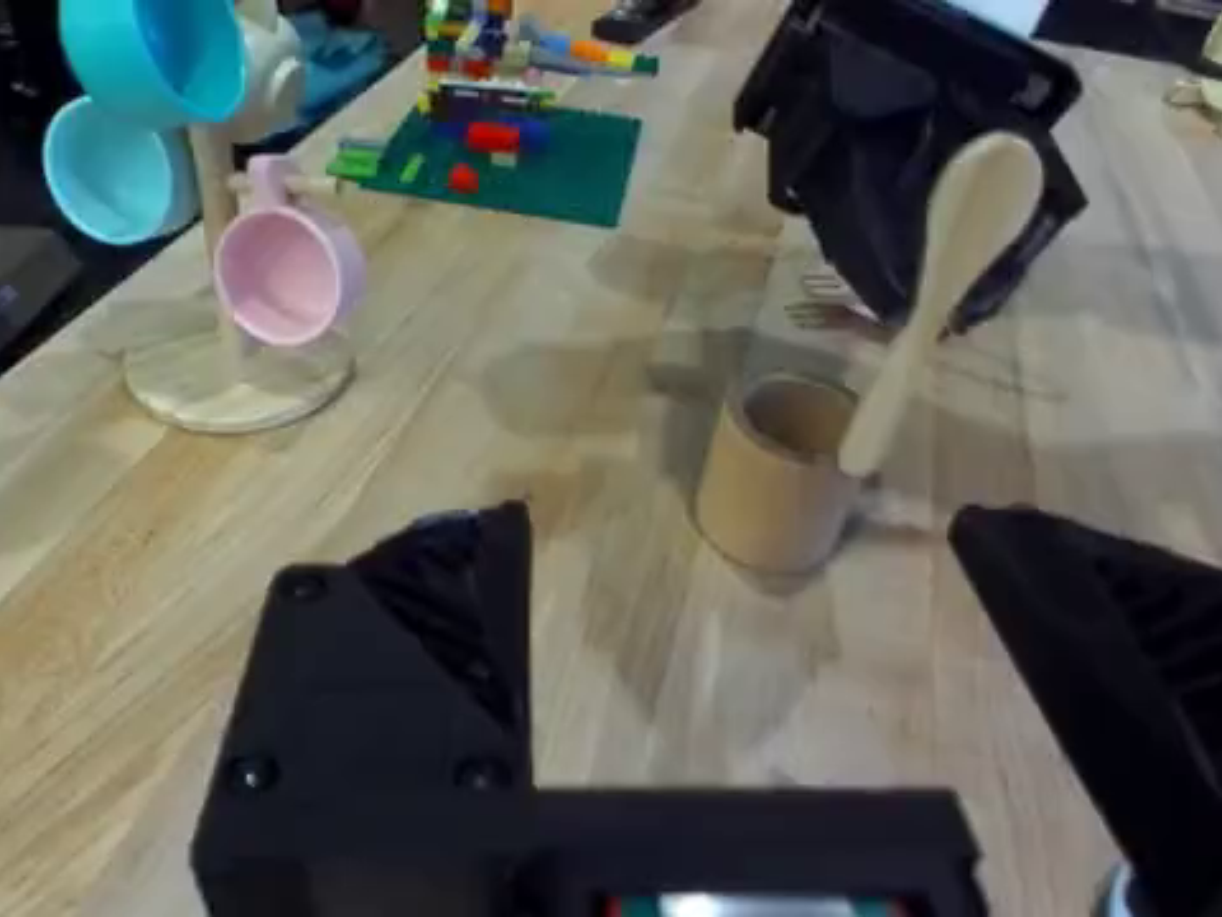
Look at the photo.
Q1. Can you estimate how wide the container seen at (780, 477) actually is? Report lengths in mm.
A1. ~59 millimeters

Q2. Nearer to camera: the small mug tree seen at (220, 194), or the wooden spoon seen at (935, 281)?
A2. The wooden spoon

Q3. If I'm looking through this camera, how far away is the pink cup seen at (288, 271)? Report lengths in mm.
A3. ~379 millimeters

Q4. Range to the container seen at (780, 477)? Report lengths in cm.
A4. ~33.5 centimeters

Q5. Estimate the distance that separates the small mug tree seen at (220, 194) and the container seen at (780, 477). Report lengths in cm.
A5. ~24.3 centimeters

